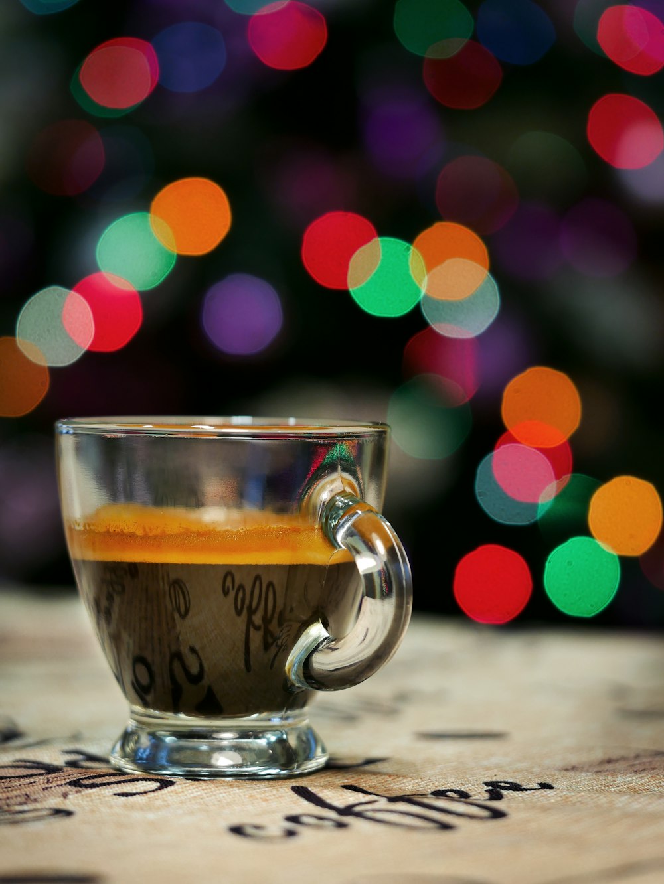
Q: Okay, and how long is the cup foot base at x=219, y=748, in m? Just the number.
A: 0.040
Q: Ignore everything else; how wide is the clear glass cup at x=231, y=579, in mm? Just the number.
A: 69
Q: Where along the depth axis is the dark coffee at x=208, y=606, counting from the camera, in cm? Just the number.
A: 30.7
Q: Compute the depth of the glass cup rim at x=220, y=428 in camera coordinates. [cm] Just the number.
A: 31.4
